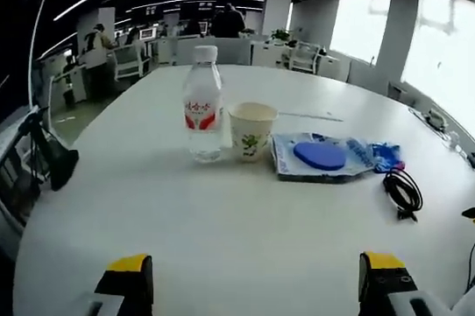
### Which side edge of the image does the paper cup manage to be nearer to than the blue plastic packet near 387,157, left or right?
Left

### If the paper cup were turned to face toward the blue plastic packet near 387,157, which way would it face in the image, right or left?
Right

